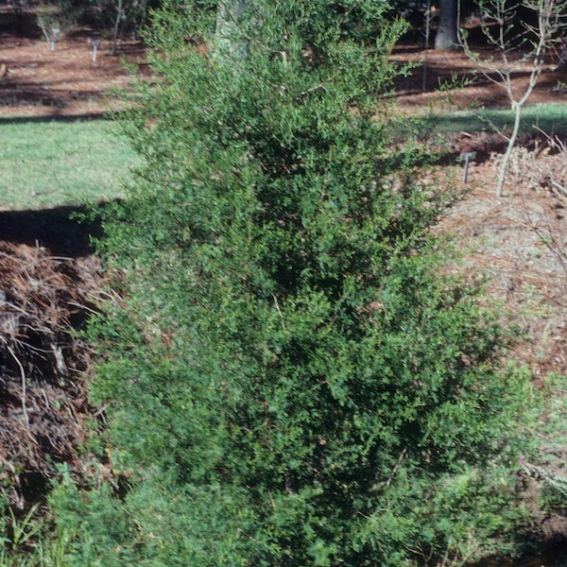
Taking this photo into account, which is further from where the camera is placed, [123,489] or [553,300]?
[553,300]

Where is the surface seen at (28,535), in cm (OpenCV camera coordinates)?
(-153, 151, 520)

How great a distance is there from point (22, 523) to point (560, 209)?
22.1 feet

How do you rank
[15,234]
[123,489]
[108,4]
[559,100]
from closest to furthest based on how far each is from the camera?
[123,489] < [15,234] < [559,100] < [108,4]

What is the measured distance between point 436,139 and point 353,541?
2.09m

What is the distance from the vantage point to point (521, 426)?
5137 mm

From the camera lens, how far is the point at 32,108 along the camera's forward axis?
13477mm

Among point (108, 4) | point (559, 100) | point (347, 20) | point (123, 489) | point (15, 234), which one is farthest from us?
point (108, 4)

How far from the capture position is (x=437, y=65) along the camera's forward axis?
738 inches

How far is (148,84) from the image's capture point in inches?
180

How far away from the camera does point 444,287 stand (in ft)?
13.8

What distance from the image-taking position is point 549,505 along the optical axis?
5953mm

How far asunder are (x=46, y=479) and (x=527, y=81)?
14316mm

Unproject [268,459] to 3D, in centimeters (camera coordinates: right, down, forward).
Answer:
(-6, 74, 363)

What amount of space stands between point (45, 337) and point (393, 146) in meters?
3.28

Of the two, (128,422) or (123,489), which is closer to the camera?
(128,422)

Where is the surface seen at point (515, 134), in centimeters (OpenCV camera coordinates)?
(248, -159, 924)

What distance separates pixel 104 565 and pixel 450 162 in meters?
3.34

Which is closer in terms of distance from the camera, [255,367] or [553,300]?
[255,367]

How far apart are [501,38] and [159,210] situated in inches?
255

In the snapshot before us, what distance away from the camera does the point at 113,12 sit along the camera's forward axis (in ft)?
68.8

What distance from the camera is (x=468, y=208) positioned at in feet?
30.5

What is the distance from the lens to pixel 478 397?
4.10m
